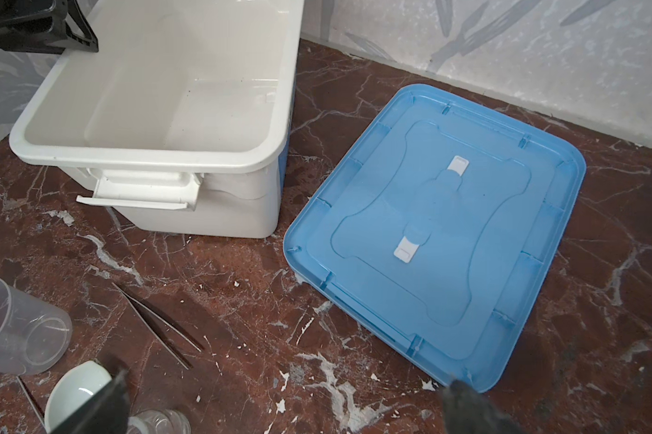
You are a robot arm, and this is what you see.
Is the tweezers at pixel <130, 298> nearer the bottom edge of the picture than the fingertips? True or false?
False.
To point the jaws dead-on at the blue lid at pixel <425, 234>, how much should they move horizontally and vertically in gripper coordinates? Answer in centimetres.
Right: 17.2 centimetres; down: 9.8 centimetres.
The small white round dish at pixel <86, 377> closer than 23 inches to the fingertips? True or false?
True.
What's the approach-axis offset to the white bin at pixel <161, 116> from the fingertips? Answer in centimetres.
41.4 centimetres.
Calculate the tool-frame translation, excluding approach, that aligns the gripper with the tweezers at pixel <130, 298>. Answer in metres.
Left: 0.171 metres; down: 0.159 metres.
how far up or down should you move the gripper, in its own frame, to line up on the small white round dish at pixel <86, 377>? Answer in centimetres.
Down: 19.4 centimetres.
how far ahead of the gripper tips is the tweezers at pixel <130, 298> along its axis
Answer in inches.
8.9 inches.
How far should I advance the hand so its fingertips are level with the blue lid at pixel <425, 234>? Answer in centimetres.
25.6 centimetres.
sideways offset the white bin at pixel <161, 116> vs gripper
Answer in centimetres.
Left: 17.1 centimetres.
